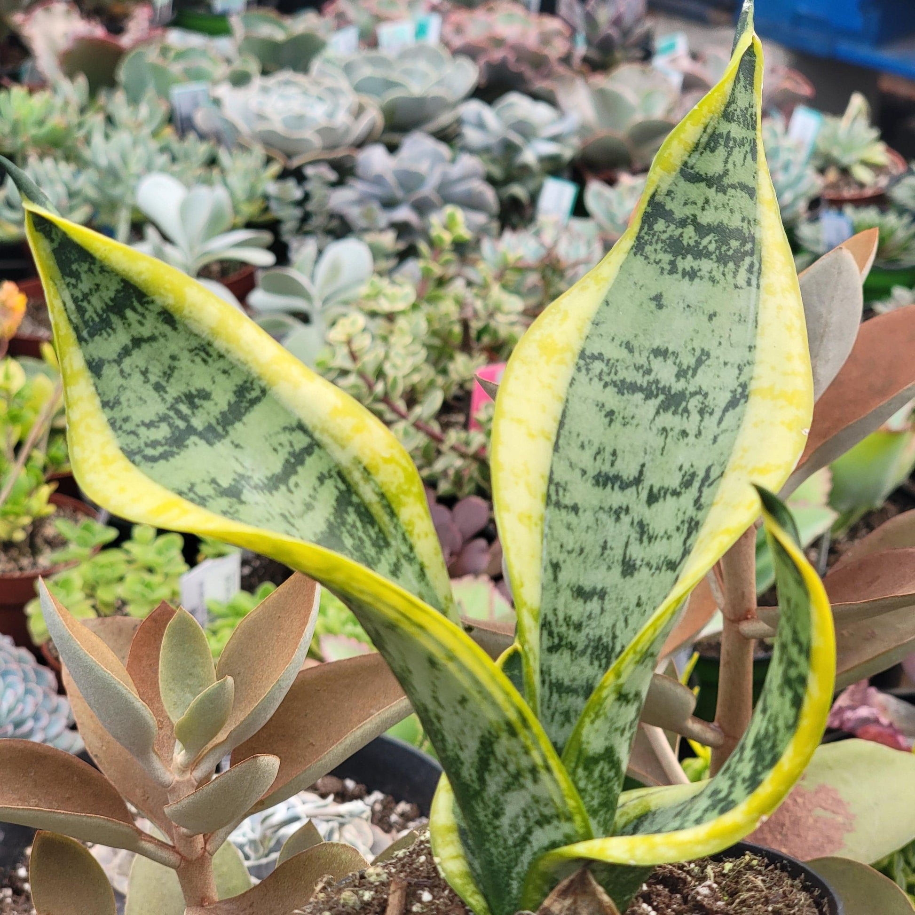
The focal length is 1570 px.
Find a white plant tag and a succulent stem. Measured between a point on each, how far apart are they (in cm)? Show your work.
White plant tag: pixel (210, 584), depth ≈ 86.4 cm
Succulent stem: pixel (736, 648), depth ≈ 56.8 cm
Gap across the image ≈ 23.6 cm
Depth gap = 86.4 - 56.8 = 29.6 cm
Straight-line distance = √(gap across the image² + depth gap²) = √(23.6² + 29.6²) = 37.9 cm
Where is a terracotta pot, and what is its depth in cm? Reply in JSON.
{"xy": [874, 188], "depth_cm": 153.9}
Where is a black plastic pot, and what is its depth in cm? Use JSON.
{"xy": [393, 771], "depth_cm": 70.4}
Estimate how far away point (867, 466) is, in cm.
93.0
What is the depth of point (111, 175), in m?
1.230
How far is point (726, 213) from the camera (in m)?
0.476
